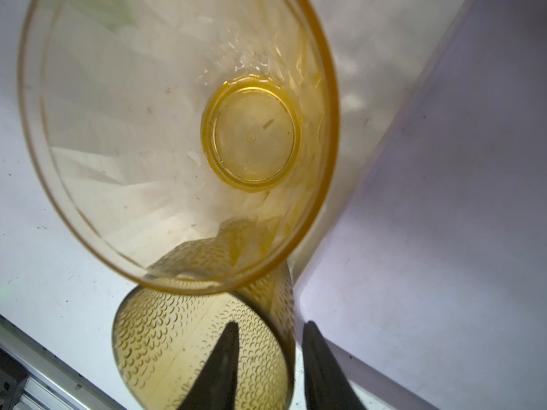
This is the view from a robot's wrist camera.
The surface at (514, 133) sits 115 mm from the camera.
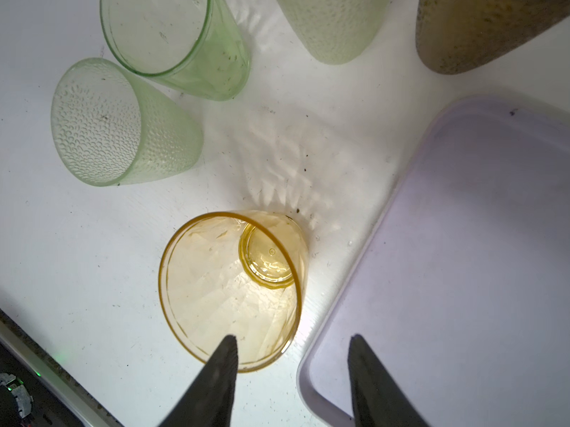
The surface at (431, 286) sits 183 mm from the camera.
